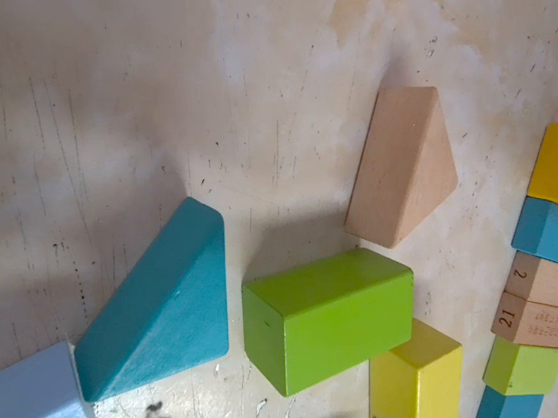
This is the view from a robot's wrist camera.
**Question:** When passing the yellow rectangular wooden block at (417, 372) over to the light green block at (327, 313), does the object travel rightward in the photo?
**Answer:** no

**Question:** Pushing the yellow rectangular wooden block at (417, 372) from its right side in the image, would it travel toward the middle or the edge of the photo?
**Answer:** the middle

